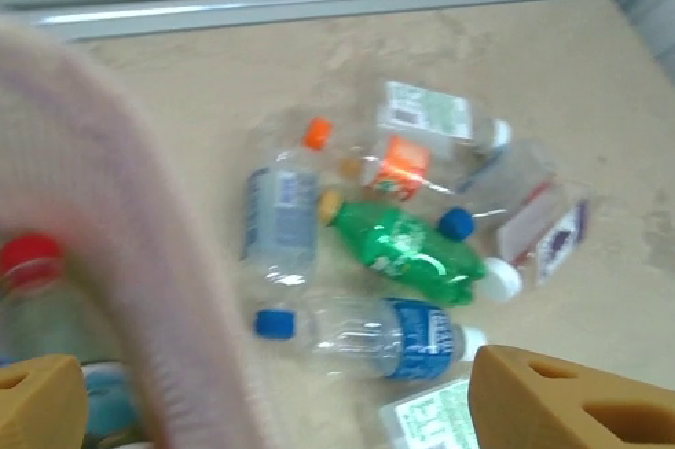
[request] Reading the scene right to left like a line of text, which comes first, the blue-capped bottle at (x=363, y=338) or the cap at (x=501, y=284)?
[reply] The cap.
[request] If you moved each item into the custom-cut foam slot meant for the other, which would drop in easily, the blue-capped bottle at (x=363, y=338) or the cap at (x=501, y=284)?
[reply] The cap.
[request] If y counts upward from the bottom of the image, does min(y of the green bottle at (x=397, y=243), y of the blue-capped bottle at (x=363, y=338)) equal the y of the green bottle at (x=397, y=243)?
[reply] No.
[request] If the photo is rotated 90 degrees clockwise, which ends up farther right: the blue-capped bottle at (x=363, y=338) or the green bottle at (x=397, y=243)?
[reply] The green bottle.
[request] Suppose the cap at (x=501, y=284) is to be moved into the blue-capped bottle at (x=363, y=338)'s column of the photo. Is the needed shift toward the left?
[reply] Yes.
